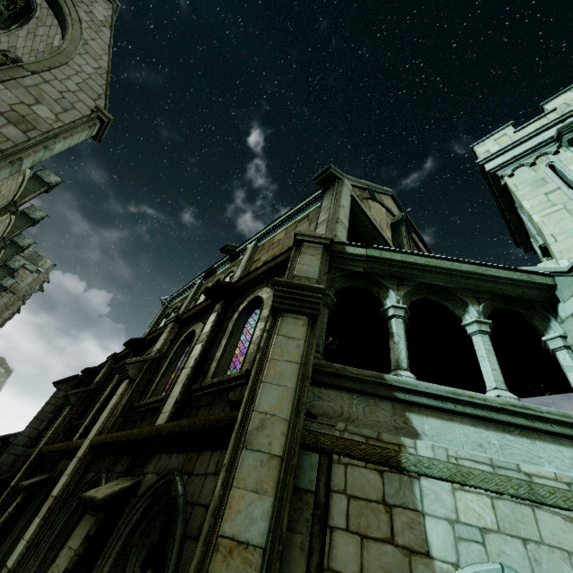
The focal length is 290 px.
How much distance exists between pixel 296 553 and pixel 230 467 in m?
0.90

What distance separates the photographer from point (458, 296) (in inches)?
206

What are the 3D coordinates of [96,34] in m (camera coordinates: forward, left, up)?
(10.82, 7.19, 9.52)

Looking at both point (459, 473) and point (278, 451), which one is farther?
point (459, 473)

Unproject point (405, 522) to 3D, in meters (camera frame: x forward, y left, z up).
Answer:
(2.73, -1.13, -2.25)

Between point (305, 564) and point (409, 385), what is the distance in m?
2.23

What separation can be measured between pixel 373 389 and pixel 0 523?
870cm

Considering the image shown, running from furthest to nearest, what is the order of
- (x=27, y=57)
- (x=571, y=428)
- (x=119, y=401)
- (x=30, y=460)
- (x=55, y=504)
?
(x=27, y=57), (x=30, y=460), (x=119, y=401), (x=55, y=504), (x=571, y=428)

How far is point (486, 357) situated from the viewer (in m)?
4.46

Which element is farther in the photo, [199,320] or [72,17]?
[72,17]

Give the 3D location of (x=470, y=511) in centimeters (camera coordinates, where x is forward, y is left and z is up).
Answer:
(281, -181, -221)

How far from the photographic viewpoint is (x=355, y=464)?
3053 mm

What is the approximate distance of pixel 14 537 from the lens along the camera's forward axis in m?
6.17

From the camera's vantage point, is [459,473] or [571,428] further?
[571,428]

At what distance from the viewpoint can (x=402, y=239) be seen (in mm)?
12453

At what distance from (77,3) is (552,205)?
17.2 metres

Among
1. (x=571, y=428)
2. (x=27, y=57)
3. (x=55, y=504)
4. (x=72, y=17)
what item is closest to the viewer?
(x=571, y=428)

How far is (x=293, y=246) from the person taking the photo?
5.78 metres

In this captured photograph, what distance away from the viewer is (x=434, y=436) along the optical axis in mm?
3477

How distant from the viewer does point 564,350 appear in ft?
15.2

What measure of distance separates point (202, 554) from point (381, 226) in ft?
40.6

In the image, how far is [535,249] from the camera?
9.57 meters

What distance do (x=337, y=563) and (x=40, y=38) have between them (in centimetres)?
2050
